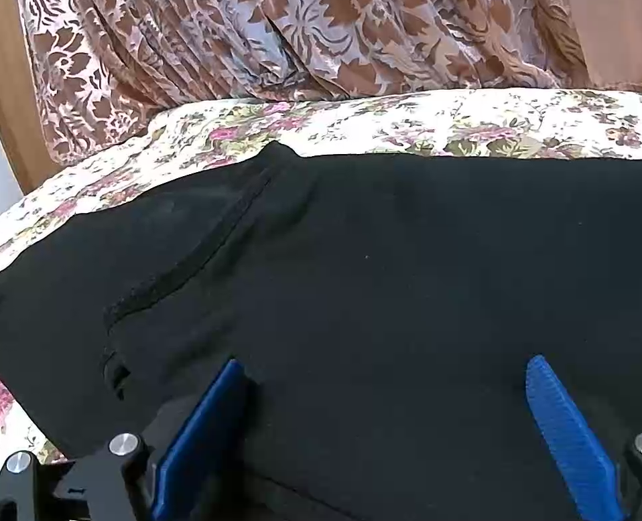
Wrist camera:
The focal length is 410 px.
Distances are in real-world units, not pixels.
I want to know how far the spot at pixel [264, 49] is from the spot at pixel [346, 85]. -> ~143 millimetres.
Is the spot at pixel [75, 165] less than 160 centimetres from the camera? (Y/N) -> Y.
